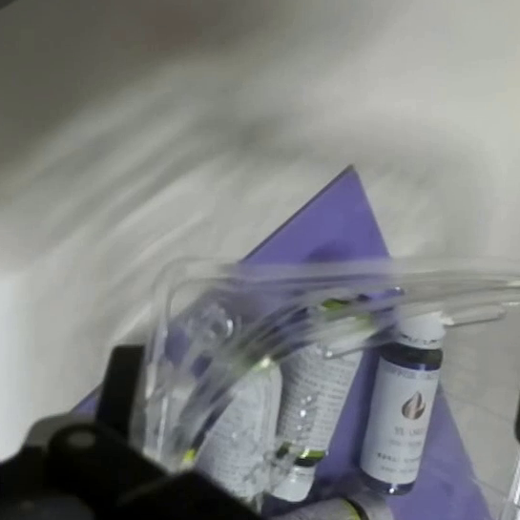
Q: How wide do my fingers need to spread to hold the bottle @ (407, 363) in mm?
A: 25 mm
Q: Sanity check: how long is the bottle @ (407, 363) really in mm?
A: 78 mm
